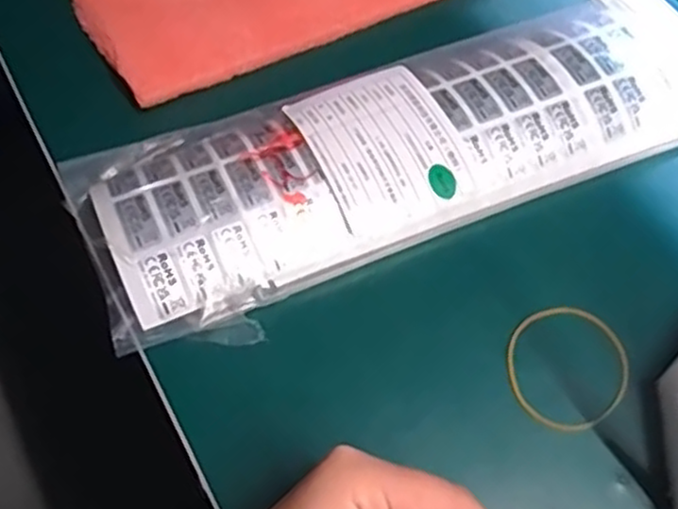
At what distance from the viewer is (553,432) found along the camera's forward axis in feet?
1.083

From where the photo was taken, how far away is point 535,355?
34.7 cm

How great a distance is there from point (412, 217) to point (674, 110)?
0.553ft

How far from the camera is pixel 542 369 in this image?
34.3cm

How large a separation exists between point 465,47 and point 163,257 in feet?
0.699

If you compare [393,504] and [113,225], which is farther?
[113,225]

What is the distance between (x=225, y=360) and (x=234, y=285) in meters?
0.036

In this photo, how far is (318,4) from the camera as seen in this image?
44.7cm

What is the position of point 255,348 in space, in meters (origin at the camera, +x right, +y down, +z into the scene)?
(-0.041, 0.046, 0.350)

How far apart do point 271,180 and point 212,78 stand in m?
0.097

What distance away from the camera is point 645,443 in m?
0.327

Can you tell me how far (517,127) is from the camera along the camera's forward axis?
386mm

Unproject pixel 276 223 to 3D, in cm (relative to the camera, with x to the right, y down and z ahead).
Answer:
(-3.1, -1.5, 35.7)

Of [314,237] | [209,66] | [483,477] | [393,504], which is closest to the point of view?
[393,504]

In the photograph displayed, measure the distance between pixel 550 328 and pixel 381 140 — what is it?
128 millimetres

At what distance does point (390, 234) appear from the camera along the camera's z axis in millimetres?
365

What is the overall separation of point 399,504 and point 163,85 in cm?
27.6

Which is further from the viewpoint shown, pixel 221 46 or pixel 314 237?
pixel 221 46

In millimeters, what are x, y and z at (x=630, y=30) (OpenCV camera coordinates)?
(173, -133, 429)

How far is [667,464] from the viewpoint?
12.61 inches

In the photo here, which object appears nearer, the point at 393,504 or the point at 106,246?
the point at 393,504

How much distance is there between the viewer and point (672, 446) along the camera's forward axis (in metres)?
0.321

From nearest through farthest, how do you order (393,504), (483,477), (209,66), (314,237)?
(393,504) → (483,477) → (314,237) → (209,66)
